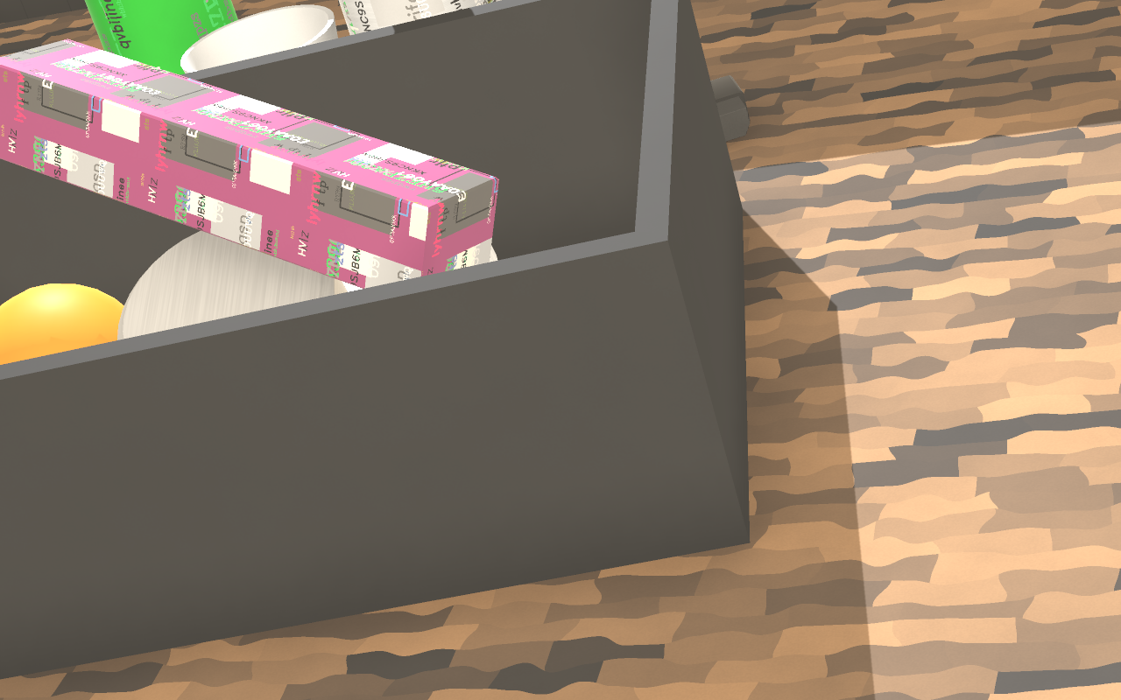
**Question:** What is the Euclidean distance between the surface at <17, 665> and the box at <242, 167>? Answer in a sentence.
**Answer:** Between the surface at <17, 665> and the box at <242, 167>, the distance is 7.9 in.

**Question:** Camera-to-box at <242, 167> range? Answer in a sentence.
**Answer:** The box at <242, 167> is at a depth of 31.1 in.

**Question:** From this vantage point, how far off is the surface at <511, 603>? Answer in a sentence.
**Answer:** In this image, the depth of the surface at <511, 603> is roughly 30.1 in.

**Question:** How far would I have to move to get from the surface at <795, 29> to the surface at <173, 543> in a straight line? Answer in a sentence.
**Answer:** The straight-line distance between the surface at <795, 29> and the surface at <173, 543> is 20.1 in.

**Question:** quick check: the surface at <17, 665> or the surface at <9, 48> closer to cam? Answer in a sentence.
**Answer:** Of the two, the surface at <17, 665> and the surface at <9, 48>, the one nearest the camera is the surface at <17, 665>.

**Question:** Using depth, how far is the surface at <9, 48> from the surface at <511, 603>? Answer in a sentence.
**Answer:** The straight-line distance between the surface at <9, 48> and the surface at <511, 603> is 33.6 in.

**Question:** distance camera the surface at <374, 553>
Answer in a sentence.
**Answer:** The range from the camera to the surface at <374, 553> is 30.3 in.

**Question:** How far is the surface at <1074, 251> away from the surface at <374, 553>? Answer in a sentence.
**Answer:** In the real scene, the surface at <1074, 251> and the surface at <374, 553> are separated by 12.1 in, point to point.

